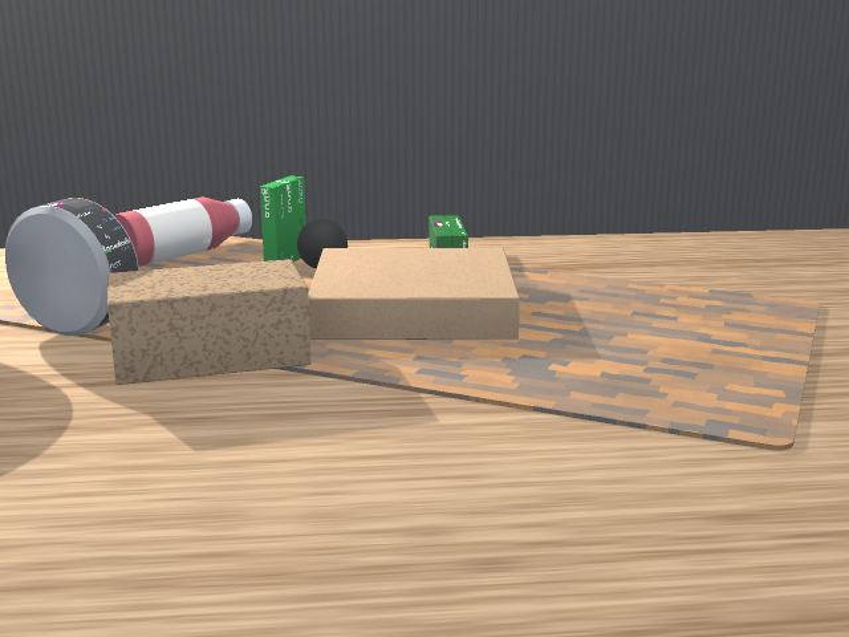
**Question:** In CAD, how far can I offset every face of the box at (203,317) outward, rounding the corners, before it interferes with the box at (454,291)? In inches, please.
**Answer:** 0.2 inches

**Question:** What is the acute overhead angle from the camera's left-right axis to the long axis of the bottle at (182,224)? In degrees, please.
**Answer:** 49°

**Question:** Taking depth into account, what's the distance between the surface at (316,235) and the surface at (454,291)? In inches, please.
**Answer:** 6.7 inches

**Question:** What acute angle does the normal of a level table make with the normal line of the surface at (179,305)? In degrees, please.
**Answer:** 90°

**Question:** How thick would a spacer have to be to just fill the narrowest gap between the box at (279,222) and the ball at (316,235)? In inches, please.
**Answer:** 0.4 inches

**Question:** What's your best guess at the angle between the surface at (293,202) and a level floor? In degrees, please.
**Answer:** 90°

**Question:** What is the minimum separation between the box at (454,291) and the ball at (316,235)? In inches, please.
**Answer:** 0.9 inches

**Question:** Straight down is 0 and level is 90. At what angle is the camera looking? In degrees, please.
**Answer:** 71°

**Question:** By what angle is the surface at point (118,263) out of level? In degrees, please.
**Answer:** 79°

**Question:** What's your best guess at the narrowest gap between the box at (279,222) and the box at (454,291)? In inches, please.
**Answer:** 2.2 inches

